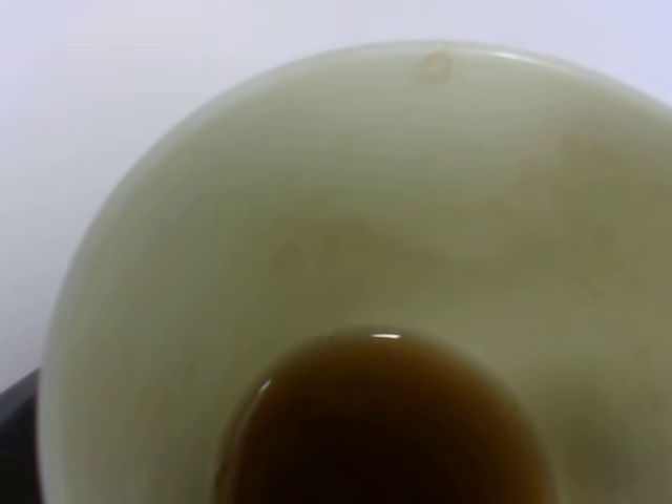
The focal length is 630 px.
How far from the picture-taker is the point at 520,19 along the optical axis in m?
0.240

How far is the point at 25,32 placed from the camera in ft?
0.669

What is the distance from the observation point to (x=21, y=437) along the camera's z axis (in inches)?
3.73

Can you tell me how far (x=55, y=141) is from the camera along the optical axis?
184 mm

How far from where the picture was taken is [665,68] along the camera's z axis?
23.4 centimetres
